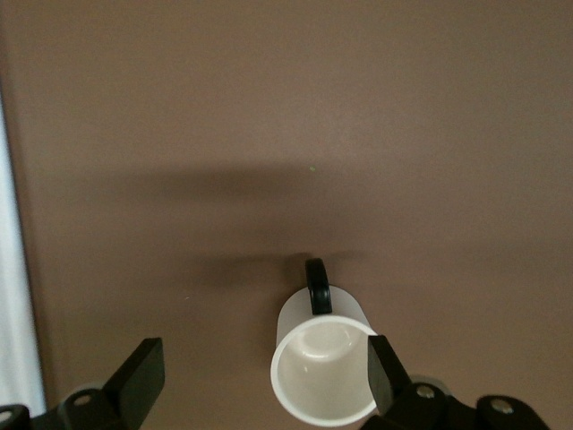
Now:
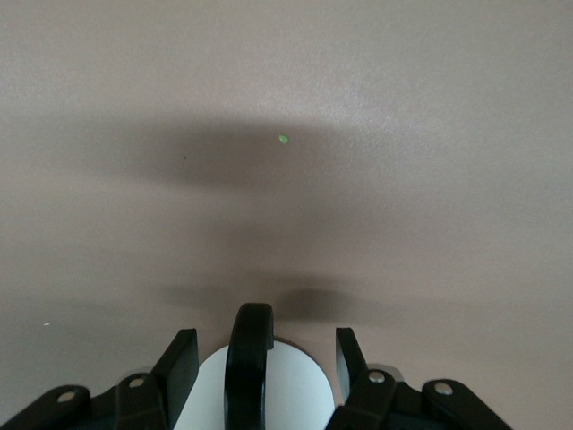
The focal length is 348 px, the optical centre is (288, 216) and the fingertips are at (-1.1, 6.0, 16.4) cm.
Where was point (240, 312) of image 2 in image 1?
[308, 263]
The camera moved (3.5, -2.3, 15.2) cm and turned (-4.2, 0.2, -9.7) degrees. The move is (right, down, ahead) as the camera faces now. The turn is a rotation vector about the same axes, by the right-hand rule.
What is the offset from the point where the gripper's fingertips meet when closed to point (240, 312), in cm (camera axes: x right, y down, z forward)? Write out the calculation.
In image 1: (308, 263)
Lens distortion: small
Without the rotation = (308, 263) rotated by (4.2, -0.2, 9.7) degrees = (301, 240)
Shift in y = 240 - 312 = -72 px
Pixels from centre = 240 - 216 = 24 px
Depth = (focal length * move down - pixels from centre * move ahead) / shift = (348 * (-2.3) - 24 * 15.2) / (-72) = (-800.4 - 364.8) / (-72) = -1165.2 / (-72) = 16.2 cm
Right of the camera = (x - centre x) * depth / focal length = (240 - 288) * 16.2 / 348 = -2.2 cm
Down from the camera = (y - centre y) * depth / focal length = (312 - 216) * 16.2 / 348 = 4.5 cm
Offset = (right, down, depth) - fingertips = (-2.2, 4.5, 16.2) - (-1.1, 6.0, 16.4) = (-1.1, -1.5, -0.2) cm
If I closed now, would that point be between the fingertips? maybe
